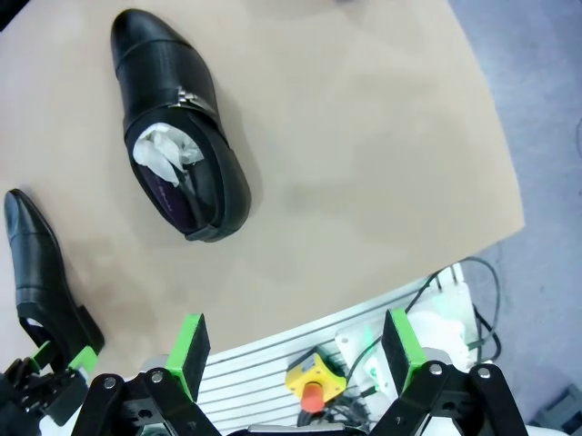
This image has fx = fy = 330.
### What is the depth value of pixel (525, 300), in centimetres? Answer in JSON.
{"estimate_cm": 129.3}

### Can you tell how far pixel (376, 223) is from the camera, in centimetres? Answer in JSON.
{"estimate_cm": 35.1}

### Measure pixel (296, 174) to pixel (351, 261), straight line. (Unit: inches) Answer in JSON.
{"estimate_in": 4.5}

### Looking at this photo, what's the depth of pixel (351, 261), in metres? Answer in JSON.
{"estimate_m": 0.364}

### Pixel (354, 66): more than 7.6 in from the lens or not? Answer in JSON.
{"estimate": true}

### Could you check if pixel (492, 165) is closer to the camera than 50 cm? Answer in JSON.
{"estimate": true}

